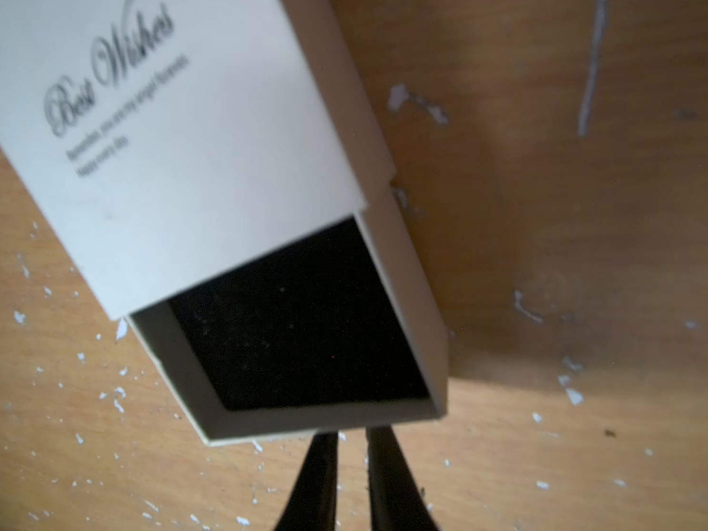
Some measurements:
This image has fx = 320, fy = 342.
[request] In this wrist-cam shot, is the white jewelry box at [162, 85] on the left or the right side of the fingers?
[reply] left
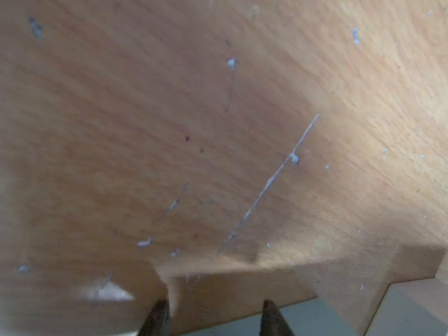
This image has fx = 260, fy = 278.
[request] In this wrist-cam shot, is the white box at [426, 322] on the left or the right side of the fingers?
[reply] right
